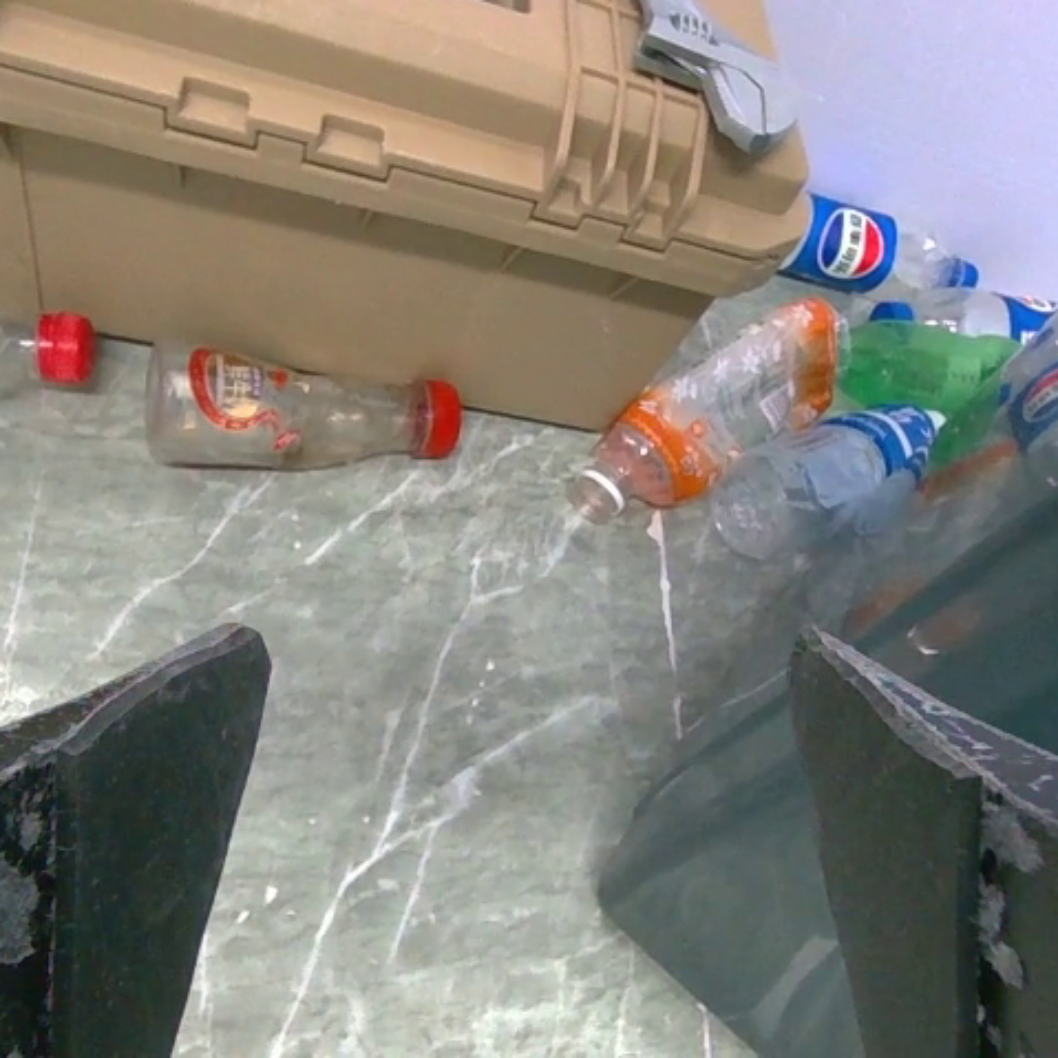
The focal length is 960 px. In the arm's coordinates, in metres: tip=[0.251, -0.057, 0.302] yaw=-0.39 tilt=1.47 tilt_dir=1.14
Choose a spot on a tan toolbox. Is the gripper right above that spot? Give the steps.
Tan toolbox: at (374, 186)
Spot straight below the gripper: (285, 951)
Error right in the picture ≈ -0.030 m, after correcting for the viewing angle (in raw pixels, the point is right of the landing spot)
Error up in the picture ≈ 0.246 m
Picture right, in the arm's axes = (cos(yaw), sin(yaw)) = (cos(-0.39), sin(-0.39)) = (0.925, -0.380)
Picture up, in the arm's axes = (-sin(yaw), cos(yaw)) = (0.380, 0.925)
Move = error right * picture right + error up * picture up = -0.030 * (0.925, -0.380) + 0.246 * (0.380, 0.925) = (0.066, 0.239) m
Target = tip + move = (0.251, -0.057) + (0.066, 0.239) = (0.317, 0.182) m
Distance to move = sqrt(0.066^2 + 0.239^2) = 0.248 m
Lined up (within 0.02 m)? 0.248 >= 0.02, so no
